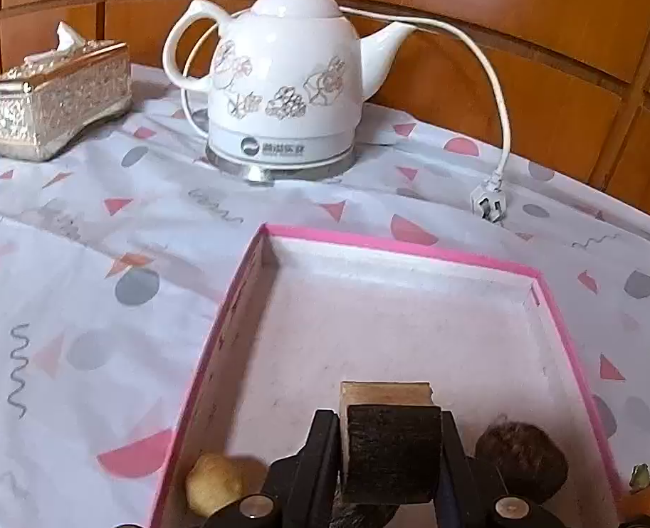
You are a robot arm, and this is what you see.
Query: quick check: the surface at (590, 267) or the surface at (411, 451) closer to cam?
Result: The surface at (411, 451)
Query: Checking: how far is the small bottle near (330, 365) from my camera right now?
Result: I can't answer that: there isn't a small bottle in the photo.
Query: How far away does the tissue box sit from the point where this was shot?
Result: About 384 mm
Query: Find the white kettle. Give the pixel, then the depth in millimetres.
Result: (288, 92), 337 mm
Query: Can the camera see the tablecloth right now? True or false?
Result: True
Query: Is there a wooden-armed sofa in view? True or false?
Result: False
